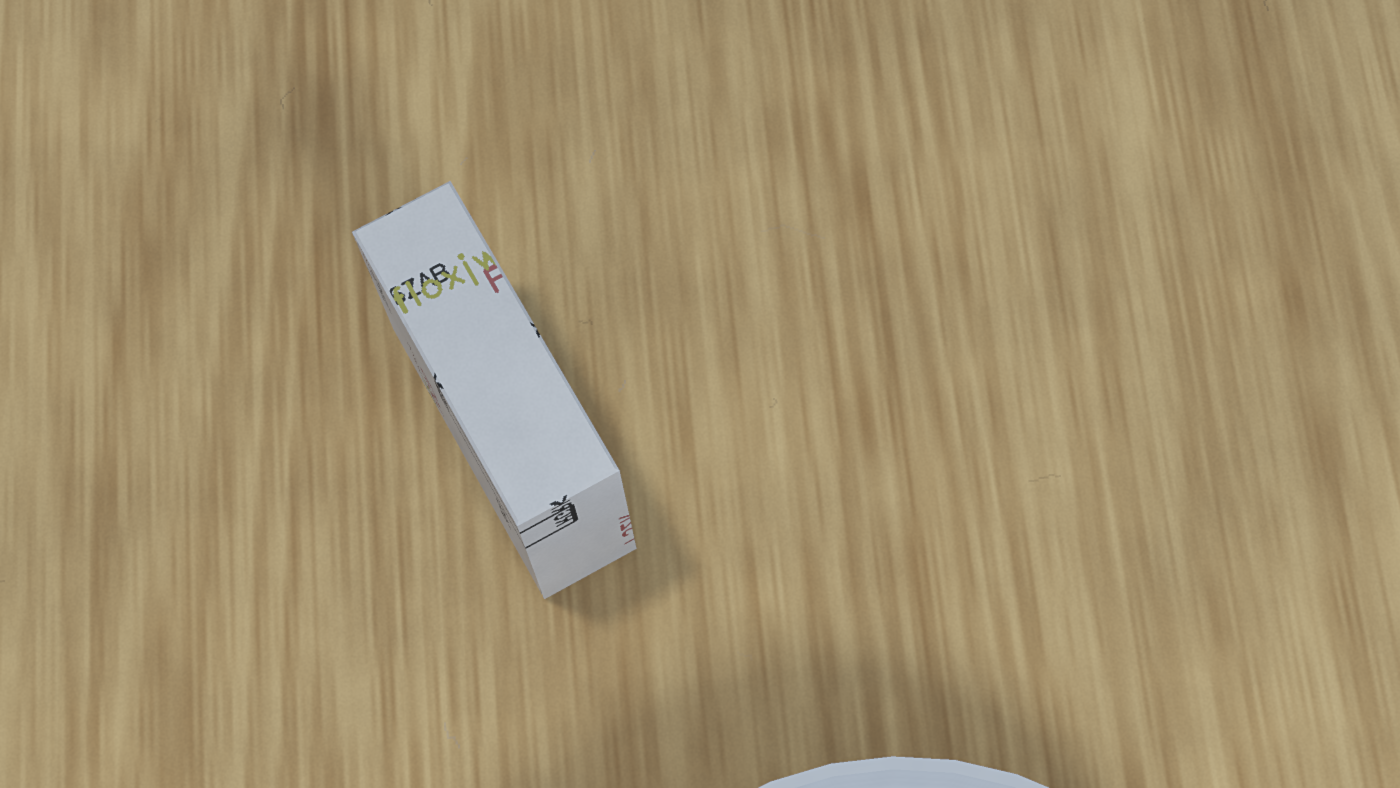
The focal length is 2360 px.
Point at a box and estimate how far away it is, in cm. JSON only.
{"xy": [498, 389], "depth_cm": 56.7}
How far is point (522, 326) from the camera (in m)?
0.573
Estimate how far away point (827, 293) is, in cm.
64.5
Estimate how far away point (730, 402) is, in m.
0.635
